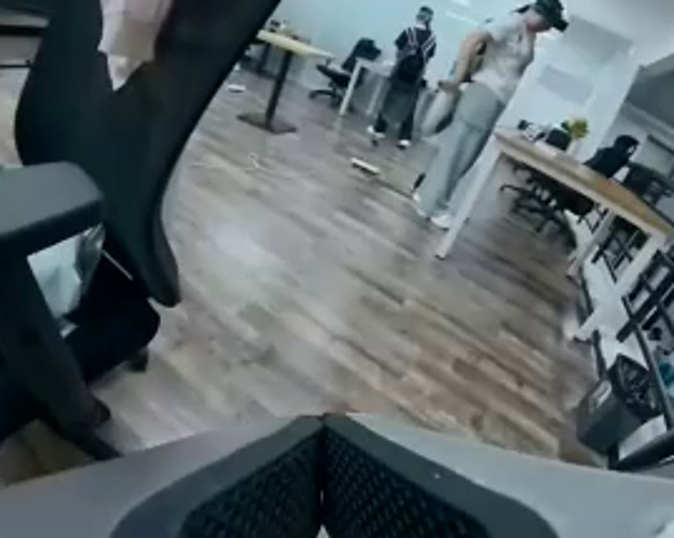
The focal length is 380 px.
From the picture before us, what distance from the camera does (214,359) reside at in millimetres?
1054

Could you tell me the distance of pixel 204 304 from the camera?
3.969ft

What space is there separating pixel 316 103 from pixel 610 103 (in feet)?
12.176

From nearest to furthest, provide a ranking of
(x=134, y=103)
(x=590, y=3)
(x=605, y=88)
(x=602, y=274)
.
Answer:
(x=134, y=103) → (x=602, y=274) → (x=590, y=3) → (x=605, y=88)

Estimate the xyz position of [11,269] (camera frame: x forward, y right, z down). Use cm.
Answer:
(22.5, -23.6, 0.5)

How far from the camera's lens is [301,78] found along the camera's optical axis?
207.58 inches

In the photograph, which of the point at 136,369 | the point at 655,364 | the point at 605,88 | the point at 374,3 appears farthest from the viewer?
the point at 374,3

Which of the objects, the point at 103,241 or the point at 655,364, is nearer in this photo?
the point at 103,241

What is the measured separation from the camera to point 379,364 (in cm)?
128.7

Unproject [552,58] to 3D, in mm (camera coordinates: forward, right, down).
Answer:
(4023, 2764, -2601)

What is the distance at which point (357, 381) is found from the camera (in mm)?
1188

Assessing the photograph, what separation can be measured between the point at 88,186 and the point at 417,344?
4.356 feet

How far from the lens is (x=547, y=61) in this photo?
4048 mm

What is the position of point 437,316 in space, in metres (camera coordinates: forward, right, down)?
(1.637, 0.436, 0.211)

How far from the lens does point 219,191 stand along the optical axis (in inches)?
72.68

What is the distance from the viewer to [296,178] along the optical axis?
7.601 ft

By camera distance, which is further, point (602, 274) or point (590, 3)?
point (590, 3)

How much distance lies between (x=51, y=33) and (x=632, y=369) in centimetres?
202.7

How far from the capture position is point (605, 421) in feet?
3.961

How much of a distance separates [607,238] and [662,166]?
15.736 ft

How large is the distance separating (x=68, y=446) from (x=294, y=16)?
19.739ft

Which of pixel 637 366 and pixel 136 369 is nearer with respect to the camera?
pixel 136 369

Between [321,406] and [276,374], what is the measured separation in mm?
161
